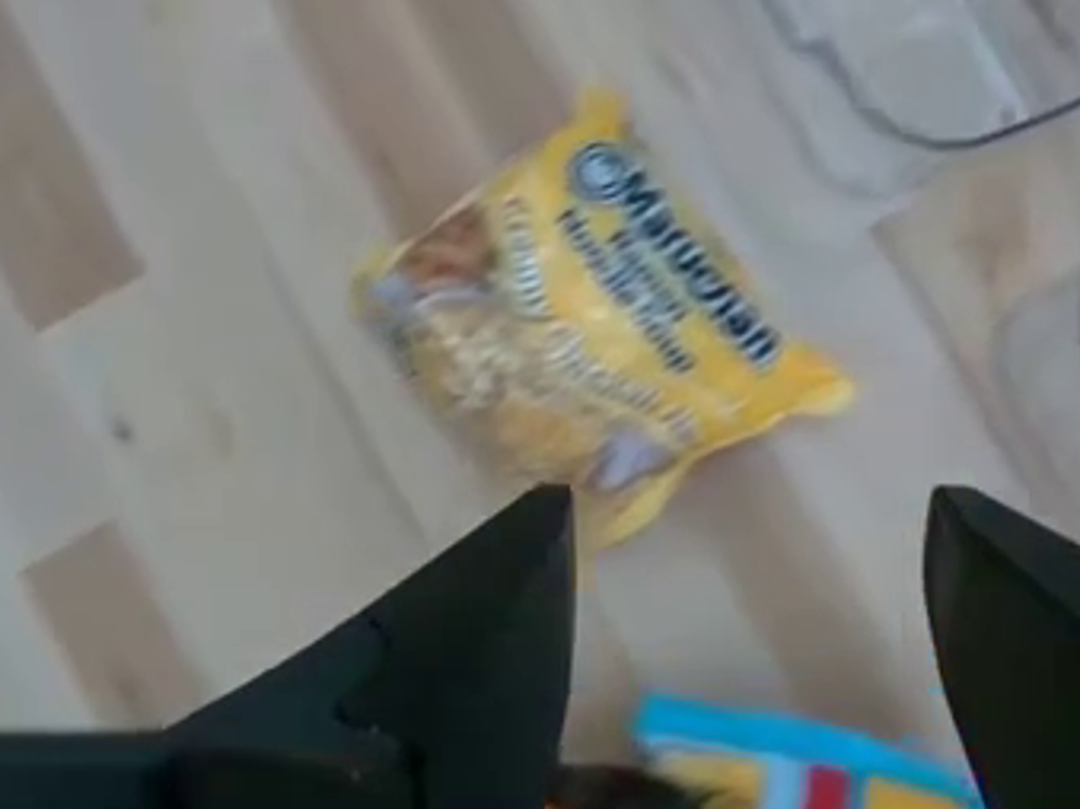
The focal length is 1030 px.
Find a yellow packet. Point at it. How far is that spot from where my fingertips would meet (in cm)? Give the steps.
Where the fingertips would meet: at (759, 535), depth ≈ 10.9 cm
Yellow packet: at (587, 339), depth ≈ 34.8 cm
Forward = object depth − fingertip depth = 34.8 − 10.9 = 23.9 cm
Right of the fingertips ≈ -3.5 cm
Down from the fingertips ≈ -2.5 cm
Straight-line distance = √(forward² + right² + down²) = √(23.9² + (-3.5)² + (-2.5)²) = 24.3 cm
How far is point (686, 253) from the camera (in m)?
0.356
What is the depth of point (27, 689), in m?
0.366
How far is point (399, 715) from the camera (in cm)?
6.0
